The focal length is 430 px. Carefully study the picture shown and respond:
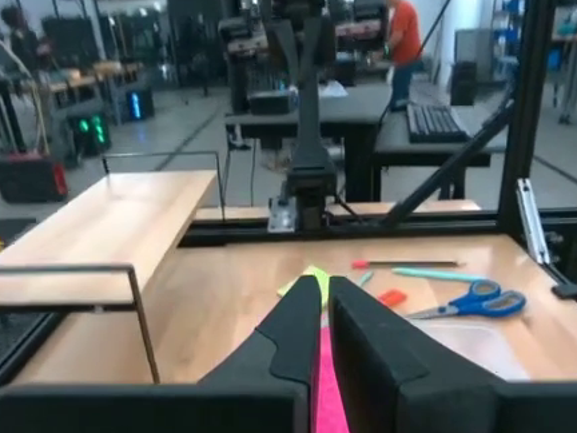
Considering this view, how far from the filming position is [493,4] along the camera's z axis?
4142mm

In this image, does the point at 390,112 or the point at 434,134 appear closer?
the point at 434,134

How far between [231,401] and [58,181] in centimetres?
398.3

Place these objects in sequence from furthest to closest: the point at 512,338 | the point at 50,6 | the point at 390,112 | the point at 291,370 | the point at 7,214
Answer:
the point at 50,6 → the point at 7,214 → the point at 390,112 → the point at 512,338 → the point at 291,370

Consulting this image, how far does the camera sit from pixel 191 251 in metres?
0.792

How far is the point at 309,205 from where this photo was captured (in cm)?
80.7

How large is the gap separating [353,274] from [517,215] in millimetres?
326

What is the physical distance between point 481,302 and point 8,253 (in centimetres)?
59.1

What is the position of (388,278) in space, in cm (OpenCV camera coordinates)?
(15.5, 9.7, 67.2)

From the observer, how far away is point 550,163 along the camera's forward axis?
347.5cm

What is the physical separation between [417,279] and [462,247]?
14.1cm

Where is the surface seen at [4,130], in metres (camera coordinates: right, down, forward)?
(-2.486, -0.754, 3.744)

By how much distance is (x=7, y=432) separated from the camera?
0.118ft

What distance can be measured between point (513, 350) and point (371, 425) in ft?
1.704

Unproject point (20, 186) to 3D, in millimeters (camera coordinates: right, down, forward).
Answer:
(-2195, -246, 3505)

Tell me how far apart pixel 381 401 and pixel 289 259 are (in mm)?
680

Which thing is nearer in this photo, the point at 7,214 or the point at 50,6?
the point at 7,214

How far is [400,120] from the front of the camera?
1399mm

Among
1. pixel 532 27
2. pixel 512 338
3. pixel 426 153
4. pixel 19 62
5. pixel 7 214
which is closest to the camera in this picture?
pixel 512 338

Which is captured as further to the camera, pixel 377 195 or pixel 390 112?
pixel 390 112

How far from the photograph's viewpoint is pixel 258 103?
1.218 m

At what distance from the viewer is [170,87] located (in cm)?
458.4

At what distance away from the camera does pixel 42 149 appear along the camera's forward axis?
385.4 centimetres
